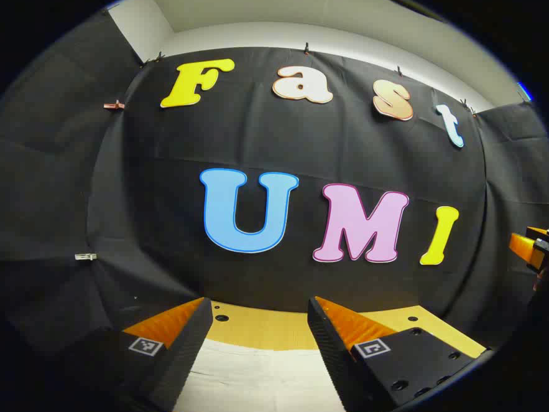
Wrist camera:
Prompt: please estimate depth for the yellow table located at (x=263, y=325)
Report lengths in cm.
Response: The depth is 62.9 cm.

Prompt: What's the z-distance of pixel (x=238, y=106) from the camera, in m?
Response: About 0.582 m from the camera.

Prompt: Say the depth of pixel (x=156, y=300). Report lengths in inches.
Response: It's about 25.9 in away.

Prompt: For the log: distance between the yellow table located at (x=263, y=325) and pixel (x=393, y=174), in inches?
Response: approx 30.6 in

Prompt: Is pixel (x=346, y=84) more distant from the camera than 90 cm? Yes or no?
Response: no

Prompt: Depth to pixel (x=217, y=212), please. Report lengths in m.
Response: 0.599 m, roughly.

